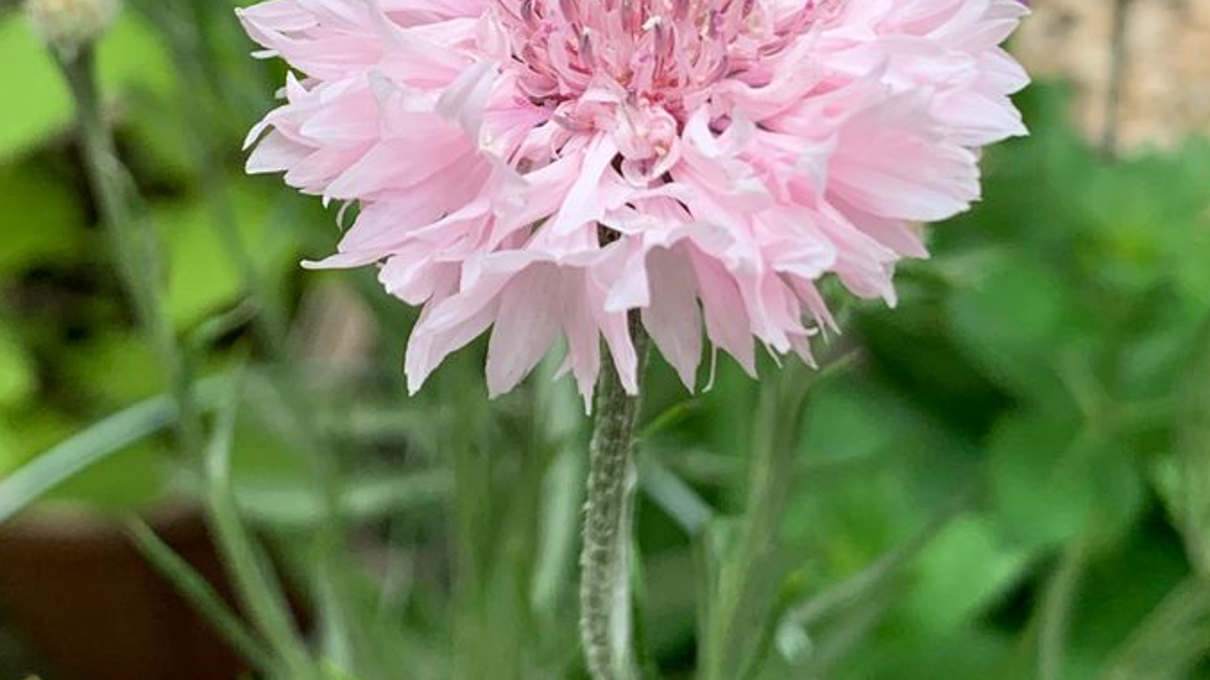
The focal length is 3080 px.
distance from camera to the flower center florets at (645, 22)?
(1) 22.2 in (2) 15.2 in (3) 10.4 in (4) 7.2 in
(4) 7.2 in
